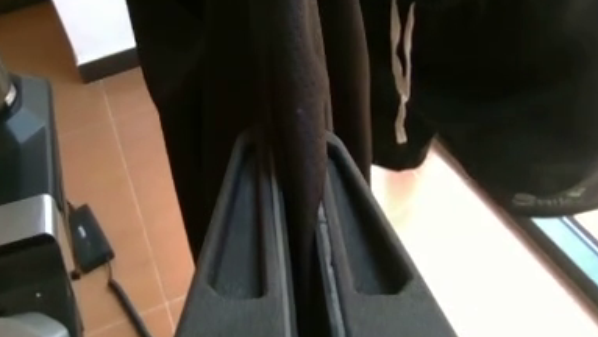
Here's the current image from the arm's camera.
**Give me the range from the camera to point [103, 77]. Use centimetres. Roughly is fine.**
196 cm.

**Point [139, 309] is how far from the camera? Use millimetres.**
1284 mm.

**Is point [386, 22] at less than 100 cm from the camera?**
Yes.

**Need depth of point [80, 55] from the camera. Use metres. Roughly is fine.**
1.88 m.

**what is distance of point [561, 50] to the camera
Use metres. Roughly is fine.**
0.51 m.

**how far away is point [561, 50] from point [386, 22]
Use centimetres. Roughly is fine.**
17 cm.

